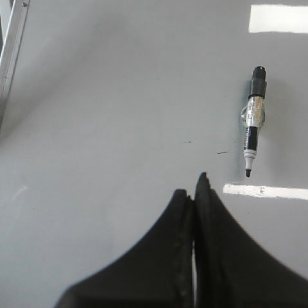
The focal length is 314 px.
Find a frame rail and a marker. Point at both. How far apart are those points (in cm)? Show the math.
Frame rail: at (6, 71), depth: about 40.4 cm
Marker: at (253, 118), depth: about 36.9 cm
Gap in the image plane: about 31.5 cm
Depth gap = 40.4 - 36.9 = 3.5 cm
Straight-line distance = sqrt(gap in the image plane^2 + depth gap^2) = sqrt(31.5^2 + 3.5^2) = 31.7 cm
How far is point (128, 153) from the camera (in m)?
0.383
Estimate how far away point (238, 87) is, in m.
0.405
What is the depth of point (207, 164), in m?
0.380
